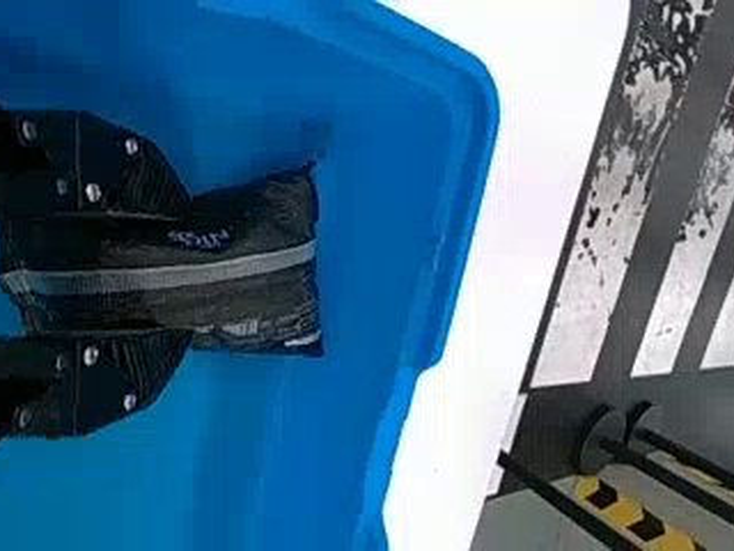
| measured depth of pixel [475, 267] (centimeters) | 31 |
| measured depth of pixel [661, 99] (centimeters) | 176 |
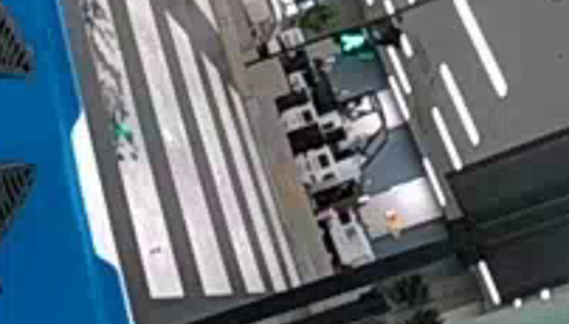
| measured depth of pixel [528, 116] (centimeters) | 603 |
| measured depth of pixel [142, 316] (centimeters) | 237 |
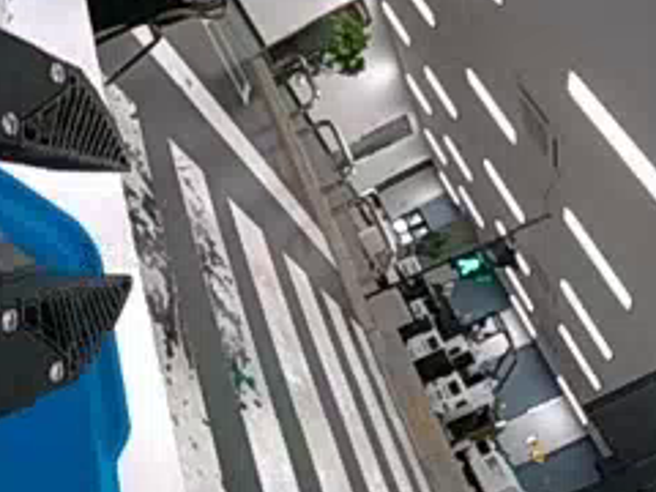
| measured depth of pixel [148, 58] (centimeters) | 377 |
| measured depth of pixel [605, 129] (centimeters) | 446 |
